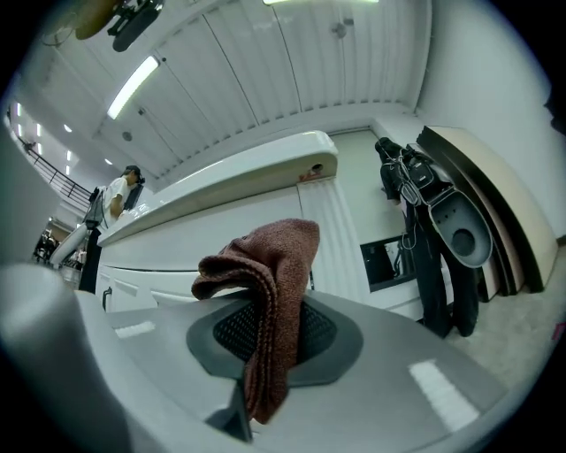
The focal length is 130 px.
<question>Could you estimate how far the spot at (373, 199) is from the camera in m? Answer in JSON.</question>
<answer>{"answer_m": 1.33}</answer>
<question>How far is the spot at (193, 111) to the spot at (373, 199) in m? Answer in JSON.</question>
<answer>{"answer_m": 2.87}</answer>
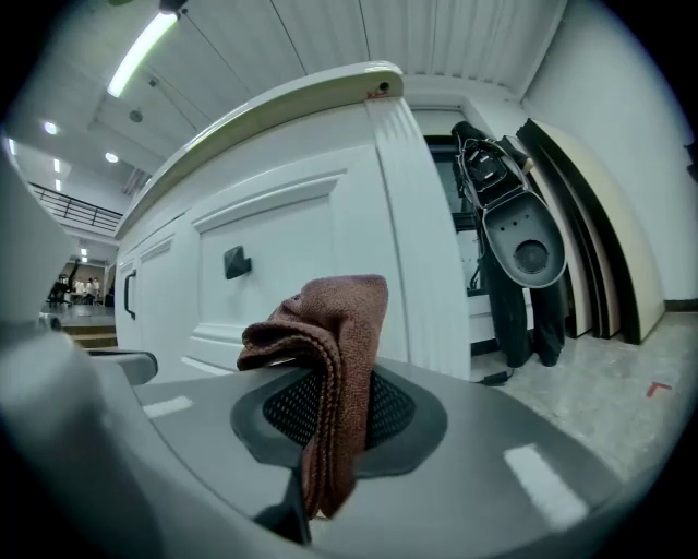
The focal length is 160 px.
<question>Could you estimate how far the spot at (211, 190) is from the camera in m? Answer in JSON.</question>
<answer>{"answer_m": 0.19}</answer>
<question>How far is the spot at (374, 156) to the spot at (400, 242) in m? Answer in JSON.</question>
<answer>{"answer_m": 0.09}</answer>
